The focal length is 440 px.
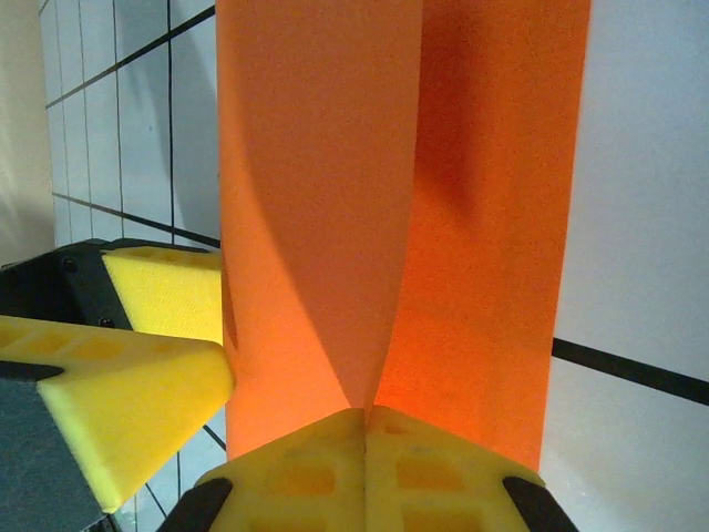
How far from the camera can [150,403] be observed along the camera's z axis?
0.326 feet

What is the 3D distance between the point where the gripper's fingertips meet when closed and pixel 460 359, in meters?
0.030

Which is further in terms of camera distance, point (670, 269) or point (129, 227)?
point (129, 227)

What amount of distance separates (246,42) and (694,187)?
0.095m

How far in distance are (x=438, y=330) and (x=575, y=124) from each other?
0.055 metres

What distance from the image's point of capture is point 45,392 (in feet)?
0.285

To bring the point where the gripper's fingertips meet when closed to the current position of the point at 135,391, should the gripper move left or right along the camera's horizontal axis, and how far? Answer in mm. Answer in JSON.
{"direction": "left", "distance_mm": 51}

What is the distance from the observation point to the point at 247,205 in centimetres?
11.1

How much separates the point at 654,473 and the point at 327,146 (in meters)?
0.091

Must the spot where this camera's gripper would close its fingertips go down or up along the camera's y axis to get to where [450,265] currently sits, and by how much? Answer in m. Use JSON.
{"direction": "up", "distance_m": 0.036}

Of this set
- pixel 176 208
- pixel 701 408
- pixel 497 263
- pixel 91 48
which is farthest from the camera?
pixel 91 48

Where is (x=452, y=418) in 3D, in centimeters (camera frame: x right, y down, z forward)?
(2.5, 3.7, 10.9)

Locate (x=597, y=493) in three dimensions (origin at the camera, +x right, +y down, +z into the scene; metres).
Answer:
(0.048, 0.044, 0.085)

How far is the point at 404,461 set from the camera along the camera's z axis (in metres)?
0.070

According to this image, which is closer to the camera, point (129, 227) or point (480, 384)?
point (480, 384)

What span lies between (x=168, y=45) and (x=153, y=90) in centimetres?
3.1

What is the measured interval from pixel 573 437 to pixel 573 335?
2.1 cm

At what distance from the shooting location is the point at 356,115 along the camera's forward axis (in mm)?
96

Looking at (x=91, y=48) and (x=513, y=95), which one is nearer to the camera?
(x=513, y=95)

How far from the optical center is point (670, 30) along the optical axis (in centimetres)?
7.0

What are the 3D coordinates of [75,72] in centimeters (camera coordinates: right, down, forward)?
(-24.8, -17.6, 38.5)

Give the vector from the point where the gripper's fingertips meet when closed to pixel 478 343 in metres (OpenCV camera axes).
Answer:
(0.027, -0.017, 0.009)

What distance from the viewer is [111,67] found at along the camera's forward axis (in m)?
0.304

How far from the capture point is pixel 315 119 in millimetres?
99

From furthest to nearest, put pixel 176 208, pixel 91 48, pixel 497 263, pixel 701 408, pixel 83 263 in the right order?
pixel 91 48, pixel 176 208, pixel 83 263, pixel 497 263, pixel 701 408

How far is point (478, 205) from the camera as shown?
0.099m
